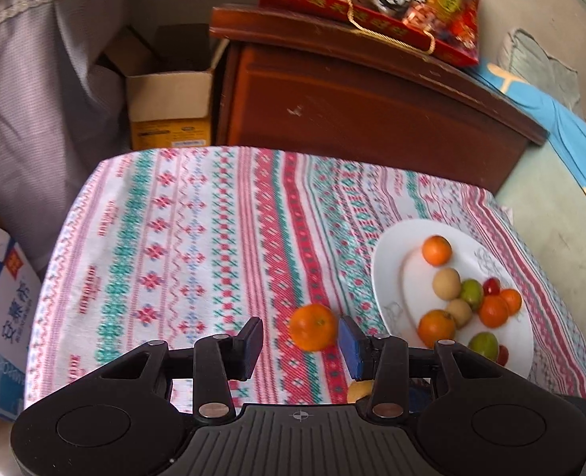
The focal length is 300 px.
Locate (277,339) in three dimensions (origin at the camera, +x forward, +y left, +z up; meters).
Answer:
(0.193, 0.011, -0.069)

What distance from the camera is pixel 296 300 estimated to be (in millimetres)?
216

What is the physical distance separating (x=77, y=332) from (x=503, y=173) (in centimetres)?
57.4

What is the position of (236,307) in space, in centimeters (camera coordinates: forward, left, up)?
(20.0, 3.9, -4.8)

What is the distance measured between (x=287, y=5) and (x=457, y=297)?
48.4cm

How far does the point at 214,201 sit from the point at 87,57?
26.0 cm

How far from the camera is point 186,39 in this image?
0.52 m

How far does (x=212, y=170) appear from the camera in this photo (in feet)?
0.92

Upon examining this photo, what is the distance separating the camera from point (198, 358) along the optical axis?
0.08 m

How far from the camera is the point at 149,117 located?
372 millimetres

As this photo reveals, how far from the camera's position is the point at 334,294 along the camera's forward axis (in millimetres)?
228

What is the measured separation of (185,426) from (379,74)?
0.32m

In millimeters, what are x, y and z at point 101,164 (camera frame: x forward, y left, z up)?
(267, 208, 82)

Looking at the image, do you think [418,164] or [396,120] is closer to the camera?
[396,120]

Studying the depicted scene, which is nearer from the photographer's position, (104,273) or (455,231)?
(104,273)

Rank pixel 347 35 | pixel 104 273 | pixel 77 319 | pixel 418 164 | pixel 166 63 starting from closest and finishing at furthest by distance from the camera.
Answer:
pixel 77 319
pixel 104 273
pixel 347 35
pixel 418 164
pixel 166 63

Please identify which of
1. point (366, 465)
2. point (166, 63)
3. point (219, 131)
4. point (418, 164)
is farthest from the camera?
point (166, 63)

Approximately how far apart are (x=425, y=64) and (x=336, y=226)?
0.20m

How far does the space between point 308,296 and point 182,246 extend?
4.23 inches

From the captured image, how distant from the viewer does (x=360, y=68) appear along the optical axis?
25.7 centimetres

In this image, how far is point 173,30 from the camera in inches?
19.57

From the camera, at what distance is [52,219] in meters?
0.34

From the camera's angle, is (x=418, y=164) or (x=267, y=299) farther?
(x=418, y=164)
